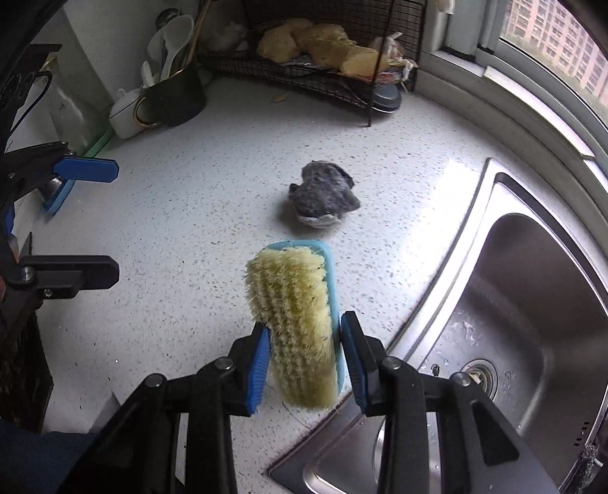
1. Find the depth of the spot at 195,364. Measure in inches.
6.7
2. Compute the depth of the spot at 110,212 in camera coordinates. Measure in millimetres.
260
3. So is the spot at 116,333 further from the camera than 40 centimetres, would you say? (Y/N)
N
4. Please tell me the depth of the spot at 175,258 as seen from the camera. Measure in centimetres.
21.5
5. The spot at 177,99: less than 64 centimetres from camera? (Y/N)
Y
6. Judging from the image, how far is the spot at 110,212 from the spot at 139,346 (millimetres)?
211
